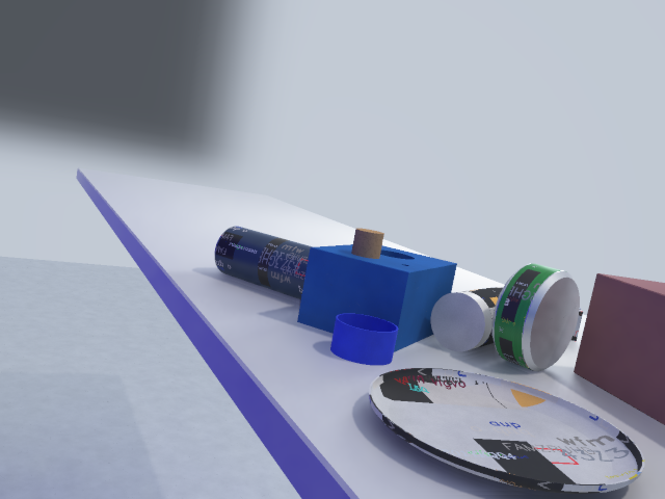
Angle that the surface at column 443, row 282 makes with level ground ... 90 deg
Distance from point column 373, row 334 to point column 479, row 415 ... 4.0 inches
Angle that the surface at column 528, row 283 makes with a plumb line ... 44 deg
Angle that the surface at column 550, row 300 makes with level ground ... 90 deg
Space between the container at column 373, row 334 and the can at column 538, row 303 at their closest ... 3.3 inches
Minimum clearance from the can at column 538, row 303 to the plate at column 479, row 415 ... 2.6 inches
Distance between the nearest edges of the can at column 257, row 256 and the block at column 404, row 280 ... 0.5 inches
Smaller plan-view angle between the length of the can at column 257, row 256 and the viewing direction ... 56 deg
